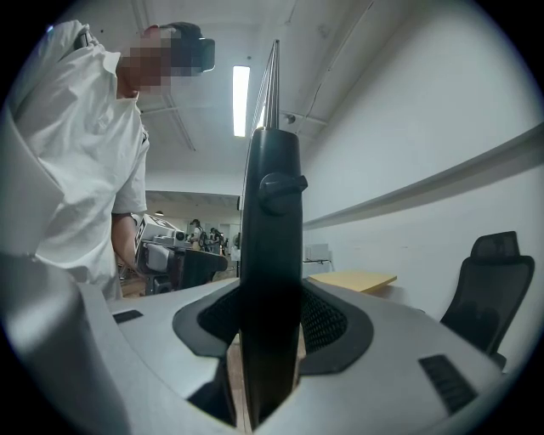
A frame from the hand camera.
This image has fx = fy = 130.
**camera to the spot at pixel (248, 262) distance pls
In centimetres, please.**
8.6

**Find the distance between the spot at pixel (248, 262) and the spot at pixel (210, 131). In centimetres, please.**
348.5

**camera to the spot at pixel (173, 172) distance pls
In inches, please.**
116.7

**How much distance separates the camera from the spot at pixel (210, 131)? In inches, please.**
98.9

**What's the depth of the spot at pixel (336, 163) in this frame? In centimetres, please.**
187.1

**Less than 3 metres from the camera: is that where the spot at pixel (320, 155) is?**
yes

